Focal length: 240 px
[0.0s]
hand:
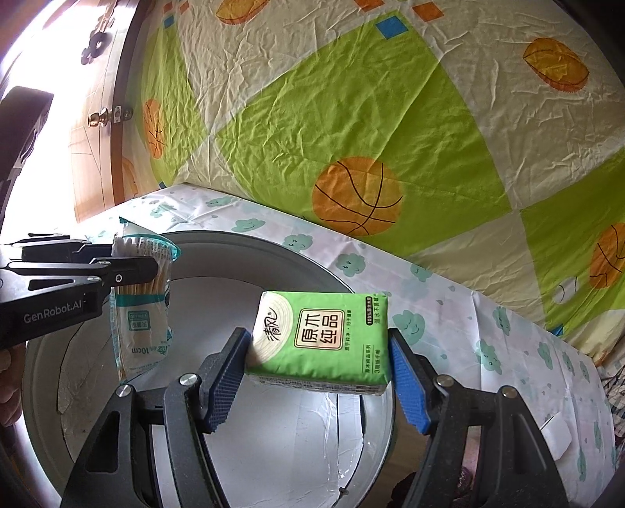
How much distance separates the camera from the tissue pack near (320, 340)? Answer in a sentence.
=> The z-distance from the camera to the tissue pack near (320, 340) is 10.5 centimetres.
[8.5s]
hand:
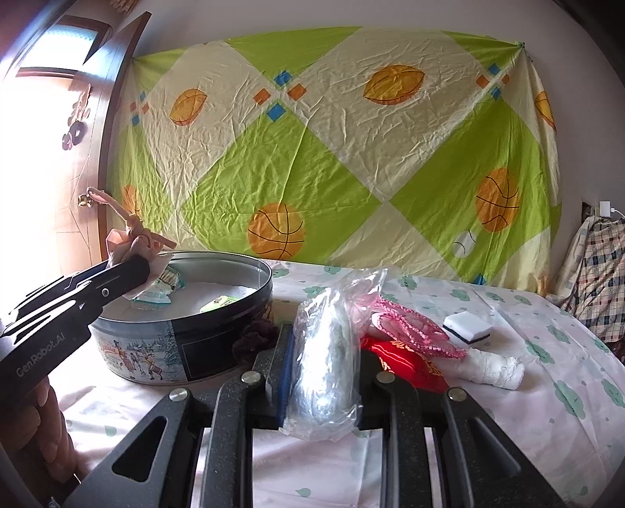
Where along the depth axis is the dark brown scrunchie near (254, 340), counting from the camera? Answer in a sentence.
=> From the viewpoint of this photo, the dark brown scrunchie near (254, 340) is 19.8 centimetres away.
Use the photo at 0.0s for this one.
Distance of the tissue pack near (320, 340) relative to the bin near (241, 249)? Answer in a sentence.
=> A string stretched from the bin near (241, 249) to the tissue pack near (320, 340) would measure 16.3 centimetres.
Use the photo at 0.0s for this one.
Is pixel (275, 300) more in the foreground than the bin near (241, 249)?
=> yep
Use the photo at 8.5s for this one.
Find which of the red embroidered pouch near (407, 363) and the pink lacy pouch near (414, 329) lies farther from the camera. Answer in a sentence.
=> Comparing the pink lacy pouch near (414, 329) and the red embroidered pouch near (407, 363), the more distant object is the pink lacy pouch.
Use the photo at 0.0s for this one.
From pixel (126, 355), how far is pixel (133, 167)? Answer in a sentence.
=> A string stretched from pixel (126, 355) to pixel (133, 167) would measure 78.4 centimetres.
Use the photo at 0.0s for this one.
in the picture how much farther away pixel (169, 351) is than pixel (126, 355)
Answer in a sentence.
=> With pixel (126, 355) set to zero depth, pixel (169, 351) sits at 4.7 centimetres.
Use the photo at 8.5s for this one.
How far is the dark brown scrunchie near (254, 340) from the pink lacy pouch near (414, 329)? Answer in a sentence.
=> The direct distance between the dark brown scrunchie near (254, 340) and the pink lacy pouch near (414, 329) works out to 14.0 centimetres.
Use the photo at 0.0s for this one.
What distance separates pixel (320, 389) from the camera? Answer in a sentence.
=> From the look of it, pixel (320, 389) is 10.3 centimetres from the camera.
